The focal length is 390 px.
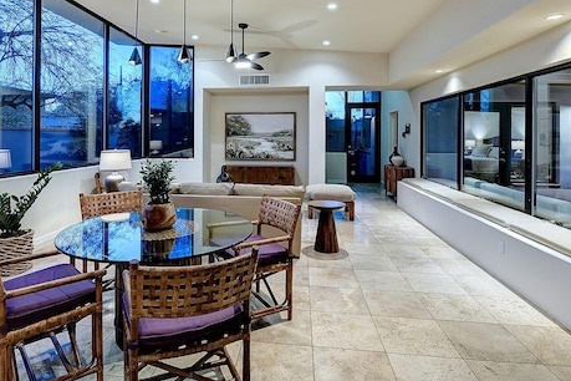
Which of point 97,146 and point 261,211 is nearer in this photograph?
point 261,211

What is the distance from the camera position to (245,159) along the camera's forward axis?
873cm

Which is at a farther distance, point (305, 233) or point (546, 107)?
point (305, 233)

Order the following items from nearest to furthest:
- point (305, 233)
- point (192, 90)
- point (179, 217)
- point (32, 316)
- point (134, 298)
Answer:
point (134, 298)
point (32, 316)
point (179, 217)
point (305, 233)
point (192, 90)

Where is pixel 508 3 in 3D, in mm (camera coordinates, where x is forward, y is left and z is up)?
(3486, -1912, 1626)

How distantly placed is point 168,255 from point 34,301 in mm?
710

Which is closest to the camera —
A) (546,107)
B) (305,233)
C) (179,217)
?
(179,217)

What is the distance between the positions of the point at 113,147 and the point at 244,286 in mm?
5558

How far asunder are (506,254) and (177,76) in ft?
21.1

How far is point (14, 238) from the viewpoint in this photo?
139 inches

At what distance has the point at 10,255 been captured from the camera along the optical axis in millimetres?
3518

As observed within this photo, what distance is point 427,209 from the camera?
20.2ft

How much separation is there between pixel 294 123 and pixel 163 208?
255 inches

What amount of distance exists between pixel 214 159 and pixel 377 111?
5.36m

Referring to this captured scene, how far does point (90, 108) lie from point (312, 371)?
5275 millimetres

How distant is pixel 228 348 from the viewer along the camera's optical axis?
8.40 feet

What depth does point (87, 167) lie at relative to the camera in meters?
5.54

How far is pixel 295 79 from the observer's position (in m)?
7.76

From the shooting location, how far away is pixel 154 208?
2.46 metres

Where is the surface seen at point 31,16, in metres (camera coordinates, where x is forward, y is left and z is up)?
(4.39, 3.10, 2.12)

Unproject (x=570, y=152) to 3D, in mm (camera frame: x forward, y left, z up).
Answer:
(3920, -2683, 367)

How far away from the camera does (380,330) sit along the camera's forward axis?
2867 mm

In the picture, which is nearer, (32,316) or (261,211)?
(32,316)
